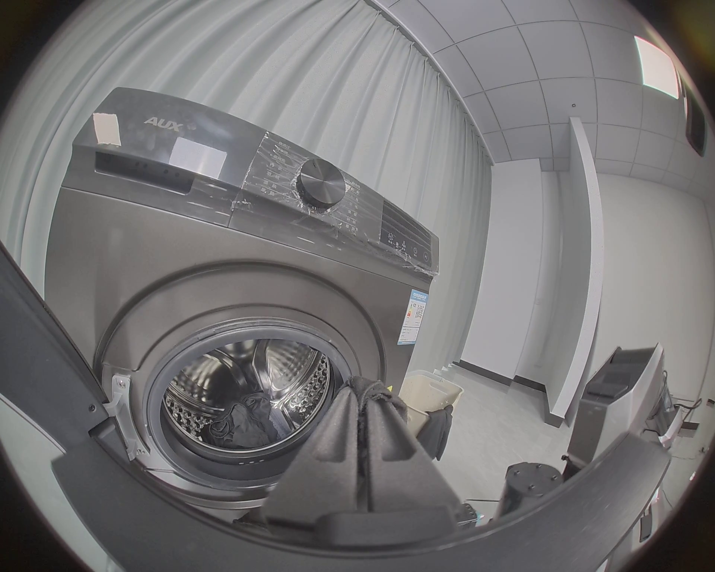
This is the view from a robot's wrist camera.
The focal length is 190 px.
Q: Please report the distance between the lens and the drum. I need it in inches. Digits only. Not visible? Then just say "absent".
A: 18
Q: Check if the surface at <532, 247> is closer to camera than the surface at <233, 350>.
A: no
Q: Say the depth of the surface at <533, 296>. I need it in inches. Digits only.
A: 68
